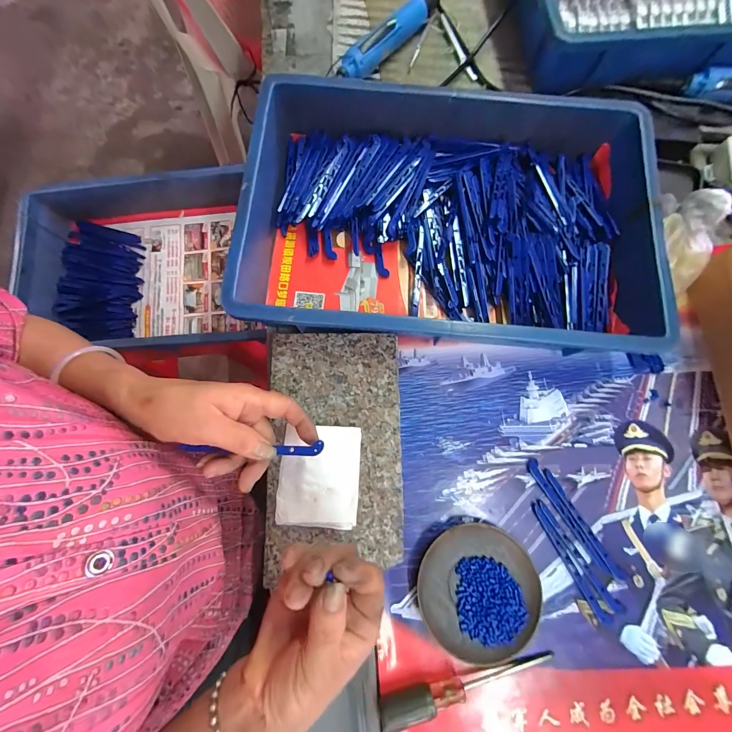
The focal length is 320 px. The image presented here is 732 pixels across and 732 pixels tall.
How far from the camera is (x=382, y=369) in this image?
13.30 inches

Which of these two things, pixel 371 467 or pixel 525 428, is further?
pixel 525 428

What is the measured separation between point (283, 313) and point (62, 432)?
0.573 feet

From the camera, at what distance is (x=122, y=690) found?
0.619 feet

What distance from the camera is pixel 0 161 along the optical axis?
134.8 centimetres

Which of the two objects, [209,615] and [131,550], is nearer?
[131,550]

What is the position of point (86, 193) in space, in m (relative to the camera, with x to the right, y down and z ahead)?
(-0.472, -0.291, 0.538)

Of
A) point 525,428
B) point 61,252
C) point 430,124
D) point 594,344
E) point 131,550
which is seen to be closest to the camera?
point 131,550

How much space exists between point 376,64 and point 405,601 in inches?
26.43

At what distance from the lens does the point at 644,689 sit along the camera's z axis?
0.302m

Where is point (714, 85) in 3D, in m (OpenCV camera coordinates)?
(0.451, -0.362, 0.412)

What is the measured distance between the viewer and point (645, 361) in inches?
14.50

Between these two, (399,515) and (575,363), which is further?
(575,363)

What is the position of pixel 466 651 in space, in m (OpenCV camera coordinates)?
(0.092, 0.261, 0.292)

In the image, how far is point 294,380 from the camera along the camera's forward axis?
335mm

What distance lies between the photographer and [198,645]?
29.6 cm

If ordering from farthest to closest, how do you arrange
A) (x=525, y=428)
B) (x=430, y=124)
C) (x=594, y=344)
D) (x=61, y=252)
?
(x=61, y=252) → (x=430, y=124) → (x=525, y=428) → (x=594, y=344)

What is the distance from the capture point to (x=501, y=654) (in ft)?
0.962

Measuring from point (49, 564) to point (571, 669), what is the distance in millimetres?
435

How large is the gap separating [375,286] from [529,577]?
1.115 ft

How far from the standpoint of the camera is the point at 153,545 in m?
0.234

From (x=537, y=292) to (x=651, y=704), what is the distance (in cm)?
41.4

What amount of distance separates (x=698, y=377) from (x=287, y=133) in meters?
0.566
